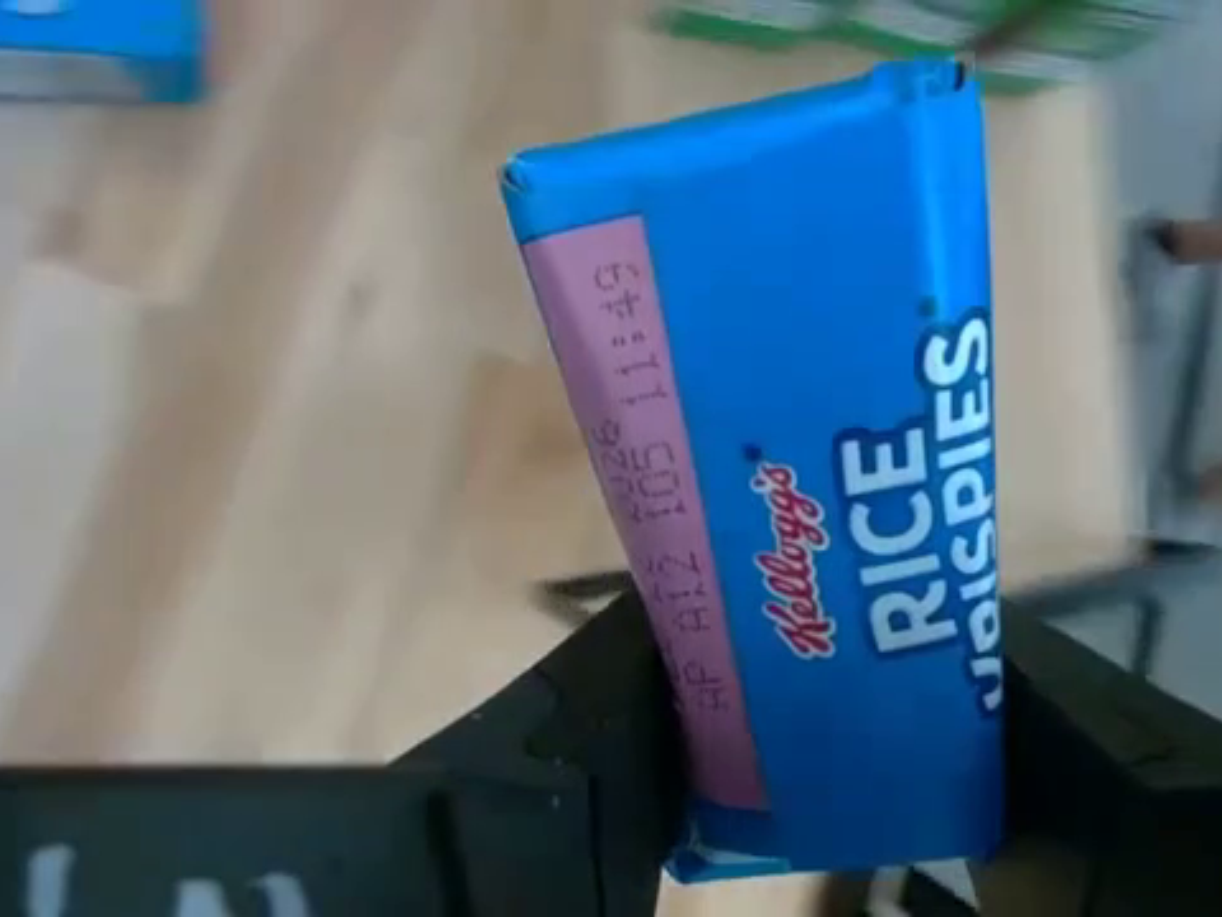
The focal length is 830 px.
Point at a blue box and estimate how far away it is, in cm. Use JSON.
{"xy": [752, 238], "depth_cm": 6.2}
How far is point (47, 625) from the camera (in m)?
0.29
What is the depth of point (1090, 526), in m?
0.31
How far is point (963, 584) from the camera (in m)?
0.07
